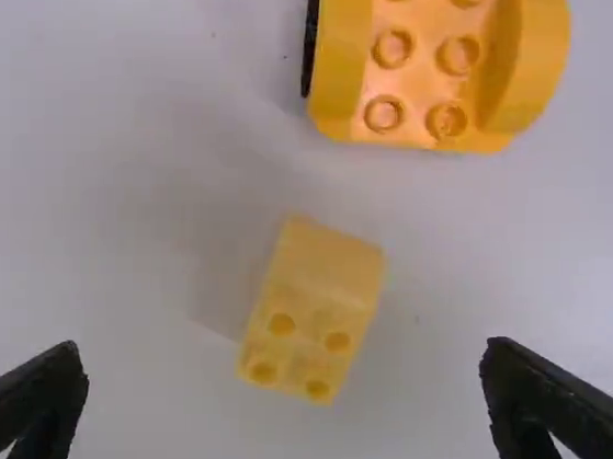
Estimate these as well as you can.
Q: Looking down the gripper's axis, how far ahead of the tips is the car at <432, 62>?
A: 40mm.
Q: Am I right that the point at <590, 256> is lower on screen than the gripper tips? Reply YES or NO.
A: NO.
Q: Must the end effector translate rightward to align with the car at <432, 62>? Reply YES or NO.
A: YES.
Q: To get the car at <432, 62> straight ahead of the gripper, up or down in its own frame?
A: Up.
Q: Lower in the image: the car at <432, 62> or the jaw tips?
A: The jaw tips.
